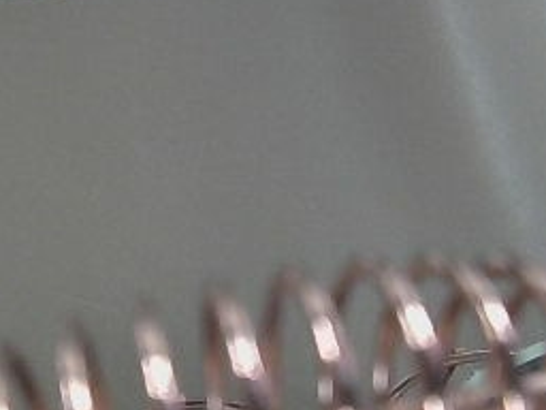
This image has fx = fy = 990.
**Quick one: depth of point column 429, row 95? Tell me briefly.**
That's 0.49 metres.

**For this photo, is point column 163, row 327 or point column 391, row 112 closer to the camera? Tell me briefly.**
It looks like point column 163, row 327 is nearer.

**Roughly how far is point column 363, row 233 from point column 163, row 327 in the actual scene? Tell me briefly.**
They're about 0.10 metres apart.

